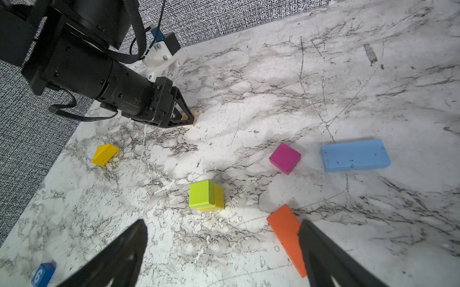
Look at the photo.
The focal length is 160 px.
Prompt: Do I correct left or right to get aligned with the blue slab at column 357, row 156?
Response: right

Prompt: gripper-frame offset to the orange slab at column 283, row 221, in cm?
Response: 7.1 cm to the right, 7.7 cm down, 6.2 cm forward

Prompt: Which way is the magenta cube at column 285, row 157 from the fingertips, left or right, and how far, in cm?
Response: 8.5 cm to the right

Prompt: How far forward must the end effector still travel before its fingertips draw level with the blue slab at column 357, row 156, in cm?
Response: 9.3 cm

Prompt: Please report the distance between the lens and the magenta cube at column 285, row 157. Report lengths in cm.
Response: 21.6 cm

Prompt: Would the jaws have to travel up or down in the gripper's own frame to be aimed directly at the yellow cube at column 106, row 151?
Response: down

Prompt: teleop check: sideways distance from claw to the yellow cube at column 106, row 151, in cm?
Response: 28.0 cm to the left

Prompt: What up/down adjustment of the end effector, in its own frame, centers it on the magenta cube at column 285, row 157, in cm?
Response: 3.2 cm down

